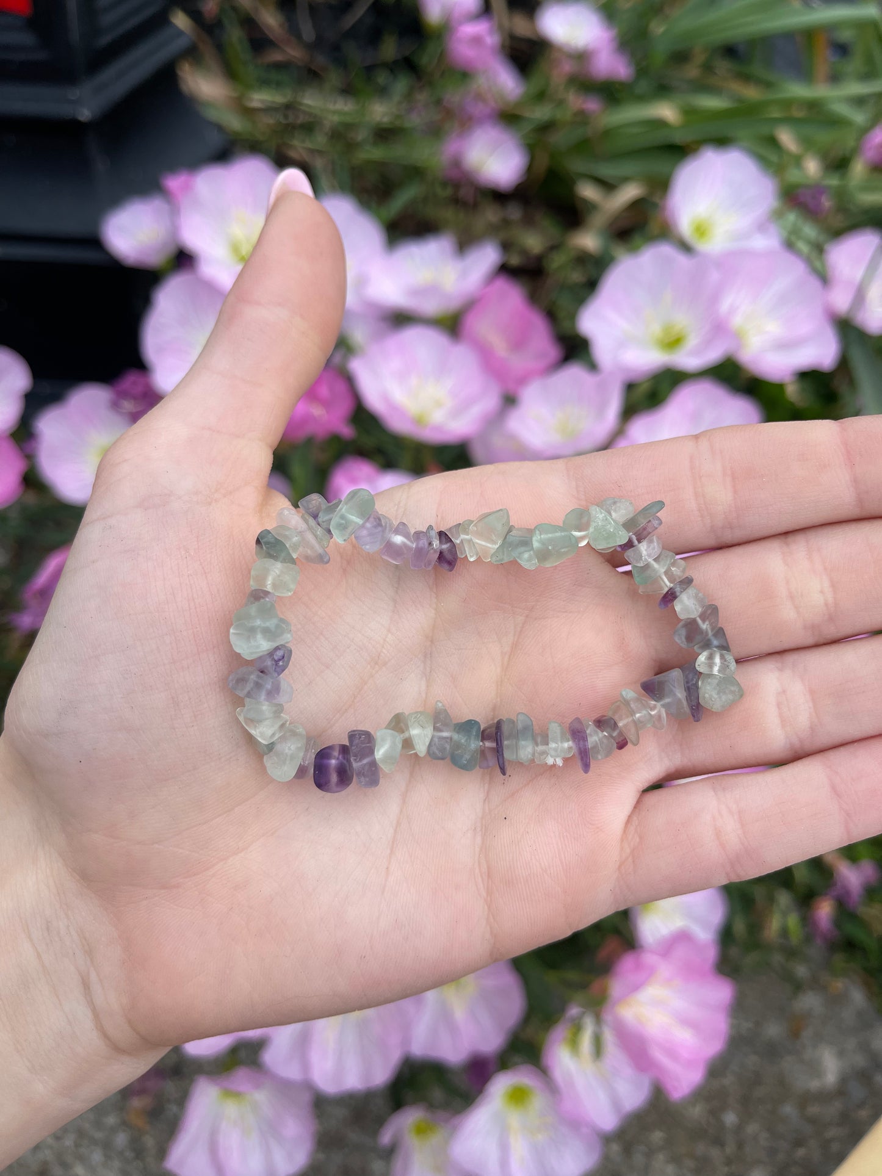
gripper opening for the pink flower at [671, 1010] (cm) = 4.5
